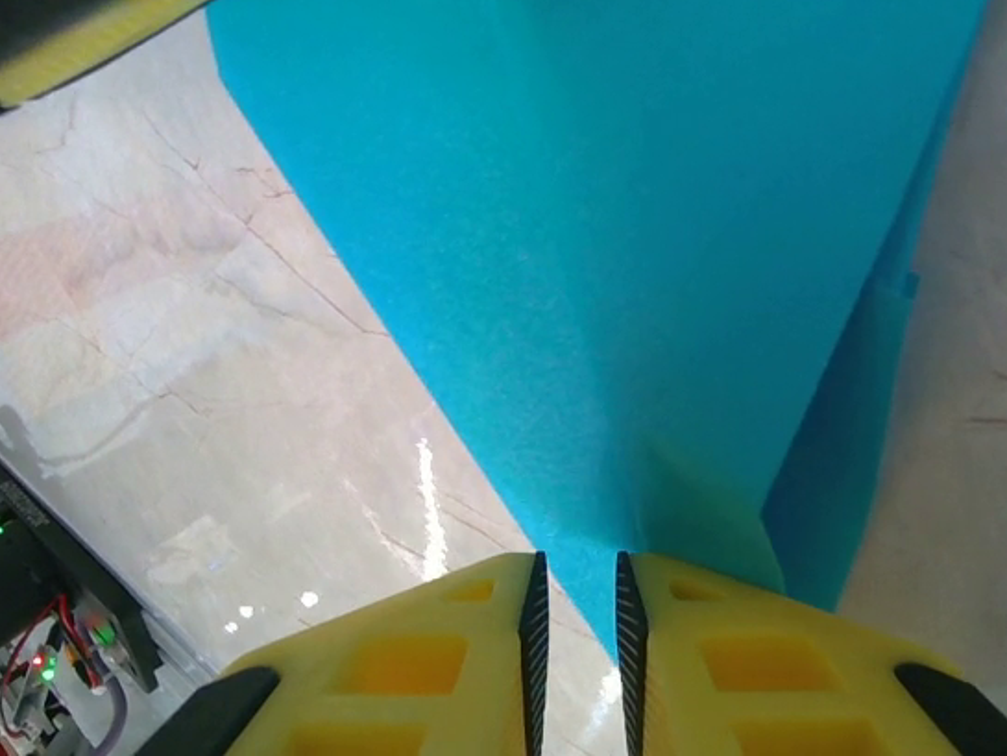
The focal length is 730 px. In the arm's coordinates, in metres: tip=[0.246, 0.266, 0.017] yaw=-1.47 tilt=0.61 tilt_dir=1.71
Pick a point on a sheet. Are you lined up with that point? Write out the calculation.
Sheet: pixel (636, 202)
Spot straight below the gripper: (610, 557)
Offset right in the image ≈ 0.002 m
Offset up in the image ≈ 0.051 m
Image right, in the arm's axes = (cos(yaw), sin(yaw)) = (cos(-1.47), sin(-1.47)) = (0.101, -0.995)
Image up, in the arm's axes = (-sin(yaw), cos(yaw)) = (0.995, 0.101)
Move = offset right × image right + offset up × image up = 0.002 × (0.101, -0.995) + 0.051 × (0.995, 0.101) = (0.051, 0.003) m
New position = tip + move = (0.246, 0.266) + (0.051, 0.003) = (0.297, 0.269) m
Distance to move = √(0.051² + 0.003²) = 0.051 m
Lined up (within 0.02 m)? 0.051 ≥ 0.02, so no
